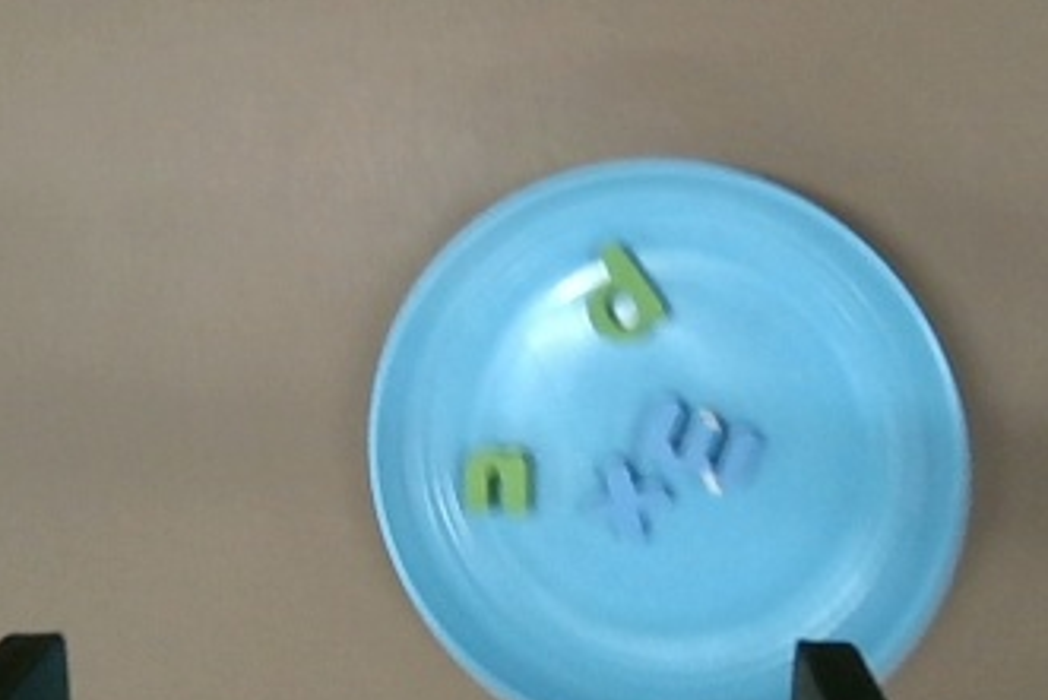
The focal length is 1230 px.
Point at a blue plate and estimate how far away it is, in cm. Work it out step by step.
Location: (669, 435)
Endpoints: (423, 609), (911, 298)
Apparent span = √((911 − 423)² + (609 − 298)²) = 579 px
Real span ≈ 20.0 cm
Depth = focal length × real span ÷ apparent span = 1230 × 20.0 ÷ 579 = 42.5 cm
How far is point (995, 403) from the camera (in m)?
0.41
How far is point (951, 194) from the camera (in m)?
0.41
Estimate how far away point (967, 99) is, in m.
0.41
